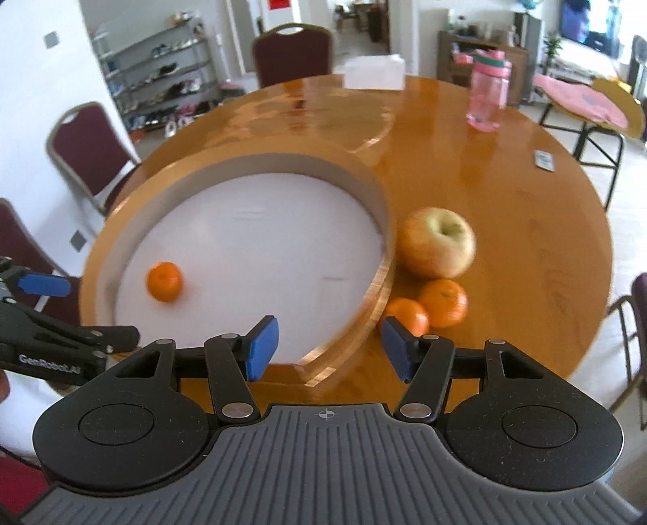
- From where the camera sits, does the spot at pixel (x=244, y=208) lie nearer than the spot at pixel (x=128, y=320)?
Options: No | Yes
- No
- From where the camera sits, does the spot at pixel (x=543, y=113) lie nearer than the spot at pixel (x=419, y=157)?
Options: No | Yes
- No
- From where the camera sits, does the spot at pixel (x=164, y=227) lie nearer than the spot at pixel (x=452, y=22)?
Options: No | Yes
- Yes
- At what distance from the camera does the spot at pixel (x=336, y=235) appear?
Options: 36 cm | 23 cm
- 36 cm
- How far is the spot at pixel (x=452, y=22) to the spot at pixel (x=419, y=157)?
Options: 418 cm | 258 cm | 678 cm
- 258 cm
